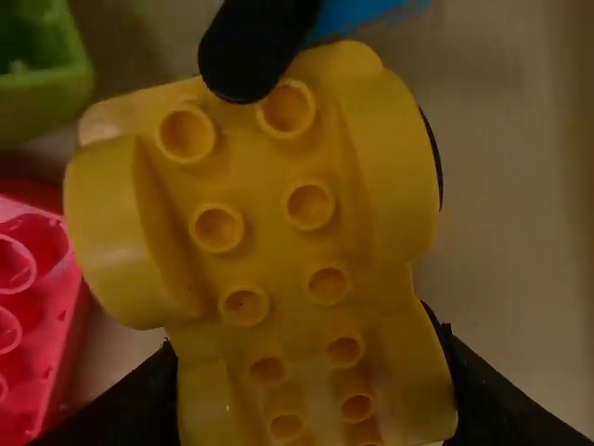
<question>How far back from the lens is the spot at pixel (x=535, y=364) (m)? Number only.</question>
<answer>0.119</answer>
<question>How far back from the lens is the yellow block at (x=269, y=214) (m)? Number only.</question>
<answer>0.061</answer>
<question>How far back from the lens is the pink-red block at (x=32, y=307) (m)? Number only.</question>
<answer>0.084</answer>
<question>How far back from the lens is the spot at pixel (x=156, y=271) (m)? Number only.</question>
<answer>0.054</answer>
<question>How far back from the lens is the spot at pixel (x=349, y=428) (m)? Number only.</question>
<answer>0.076</answer>
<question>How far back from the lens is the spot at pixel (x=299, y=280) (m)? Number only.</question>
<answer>0.065</answer>
